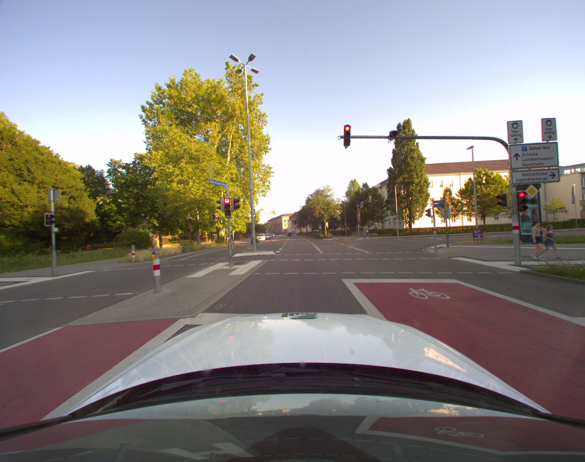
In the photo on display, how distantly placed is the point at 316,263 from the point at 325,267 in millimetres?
1457

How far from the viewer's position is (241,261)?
39.7 ft

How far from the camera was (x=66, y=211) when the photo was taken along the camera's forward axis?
26200 mm

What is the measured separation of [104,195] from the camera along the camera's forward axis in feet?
149

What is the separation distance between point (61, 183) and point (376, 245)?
125ft

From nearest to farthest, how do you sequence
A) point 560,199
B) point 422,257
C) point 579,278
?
point 579,278 < point 422,257 < point 560,199

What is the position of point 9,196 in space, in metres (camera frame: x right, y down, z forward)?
(-30.70, -3.52, 23.40)

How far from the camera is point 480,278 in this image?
6.90 meters

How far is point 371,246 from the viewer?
2080 centimetres

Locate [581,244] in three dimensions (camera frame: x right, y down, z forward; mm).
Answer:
(17843, 914, 13726)

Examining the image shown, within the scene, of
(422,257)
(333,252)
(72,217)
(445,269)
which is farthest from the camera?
(72,217)

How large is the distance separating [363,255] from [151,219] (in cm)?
4483

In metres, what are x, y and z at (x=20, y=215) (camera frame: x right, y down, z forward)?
(-34.61, -1.69, 27.48)

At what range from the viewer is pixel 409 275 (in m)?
7.43

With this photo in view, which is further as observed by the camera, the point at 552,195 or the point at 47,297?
the point at 552,195

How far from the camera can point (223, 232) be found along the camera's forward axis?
124 ft

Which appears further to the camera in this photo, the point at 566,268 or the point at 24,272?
the point at 24,272

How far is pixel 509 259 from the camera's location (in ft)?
33.4

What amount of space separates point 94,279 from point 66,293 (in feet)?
9.28

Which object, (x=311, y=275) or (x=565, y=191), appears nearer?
(x=311, y=275)

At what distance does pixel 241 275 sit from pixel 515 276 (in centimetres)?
907

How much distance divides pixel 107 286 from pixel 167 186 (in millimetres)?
19683

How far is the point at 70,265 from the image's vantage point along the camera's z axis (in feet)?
51.4
